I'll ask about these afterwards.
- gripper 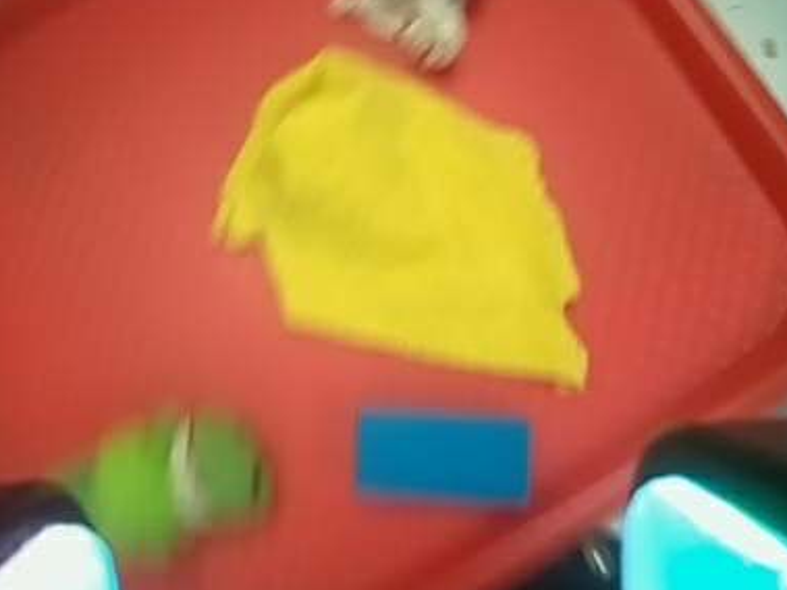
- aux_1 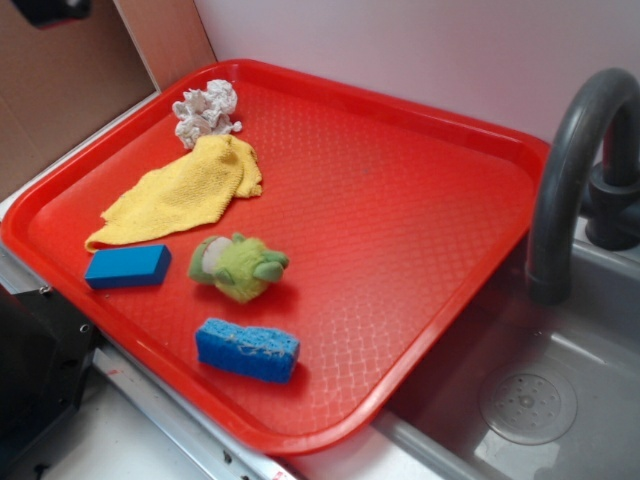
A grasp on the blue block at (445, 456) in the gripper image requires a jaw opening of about 1.3 inches.
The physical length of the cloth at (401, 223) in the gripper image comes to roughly 6.0 inches.
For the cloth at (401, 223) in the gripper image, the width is 4.2 inches.
